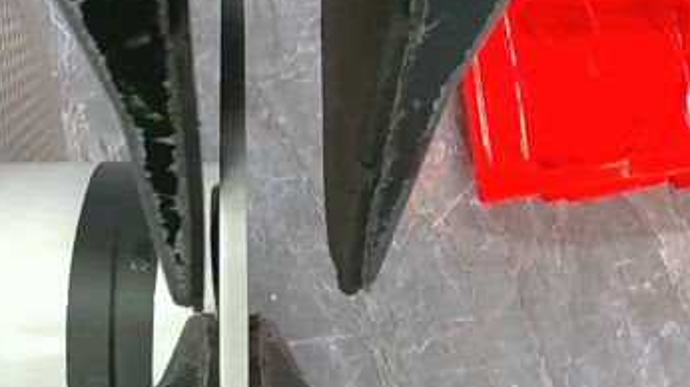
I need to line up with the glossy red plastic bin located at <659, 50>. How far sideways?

Right: 24.5 centimetres.

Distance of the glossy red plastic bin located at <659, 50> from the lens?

Roughly 44.7 centimetres.

